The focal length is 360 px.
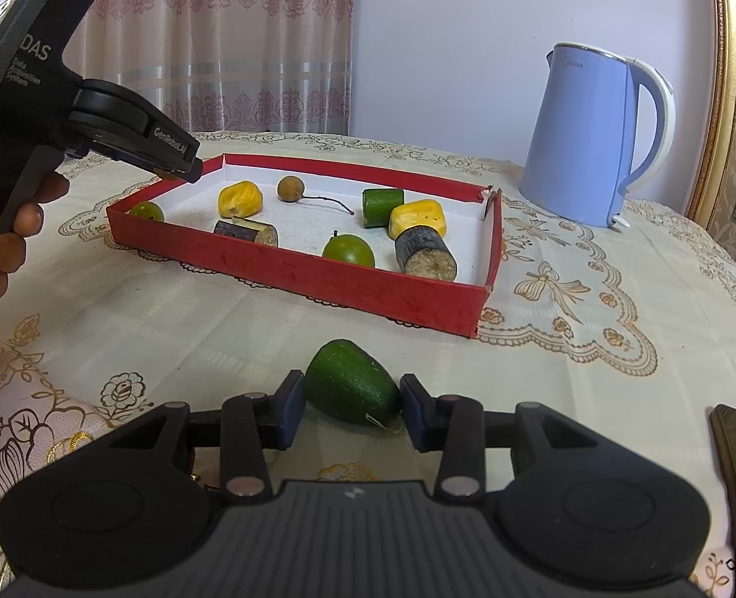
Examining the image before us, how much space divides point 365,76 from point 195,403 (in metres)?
1.390

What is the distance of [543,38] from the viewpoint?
2.603ft

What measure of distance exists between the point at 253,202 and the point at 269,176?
10.0 centimetres

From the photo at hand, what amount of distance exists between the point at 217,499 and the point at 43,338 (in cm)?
21.5

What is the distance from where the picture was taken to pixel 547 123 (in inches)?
15.55

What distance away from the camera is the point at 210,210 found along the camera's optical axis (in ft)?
1.087

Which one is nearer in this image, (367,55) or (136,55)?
(136,55)

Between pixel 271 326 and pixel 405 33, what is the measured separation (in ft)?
4.183

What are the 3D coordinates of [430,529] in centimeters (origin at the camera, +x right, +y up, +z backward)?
(1.0, -3.6, -4.8)

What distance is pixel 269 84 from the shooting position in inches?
42.34

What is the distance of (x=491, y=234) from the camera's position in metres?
0.278

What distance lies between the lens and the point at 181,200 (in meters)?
0.349

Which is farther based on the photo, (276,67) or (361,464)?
(276,67)

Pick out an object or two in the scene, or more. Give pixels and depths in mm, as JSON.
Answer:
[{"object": "tablecloth", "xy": [167, 324], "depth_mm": 197}, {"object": "green avocado-shaped fruit", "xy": [352, 389], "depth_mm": 141}]

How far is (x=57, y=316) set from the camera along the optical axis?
185mm

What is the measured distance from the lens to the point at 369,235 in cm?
30.9

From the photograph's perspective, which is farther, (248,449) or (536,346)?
(536,346)

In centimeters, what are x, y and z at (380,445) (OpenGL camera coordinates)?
(0.5, -6.2, -14.7)
